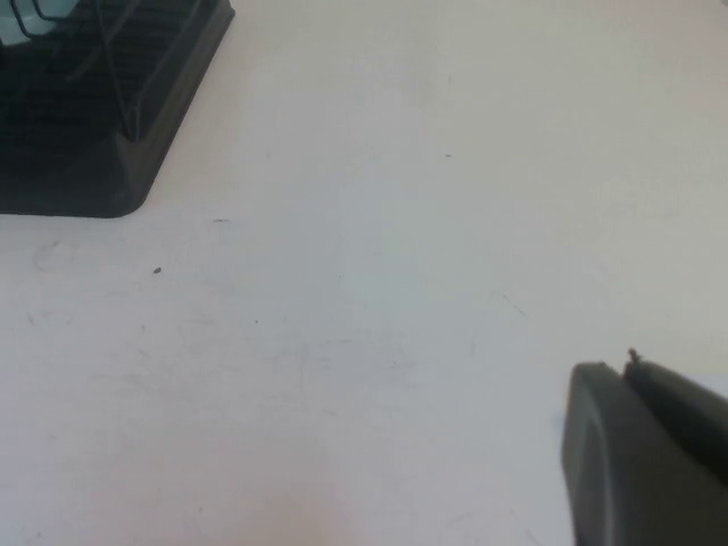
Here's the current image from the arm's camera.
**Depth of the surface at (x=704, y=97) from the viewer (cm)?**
45.7 centimetres

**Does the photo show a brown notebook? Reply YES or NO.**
NO

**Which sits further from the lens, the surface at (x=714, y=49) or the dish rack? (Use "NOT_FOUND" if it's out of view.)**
the surface at (x=714, y=49)

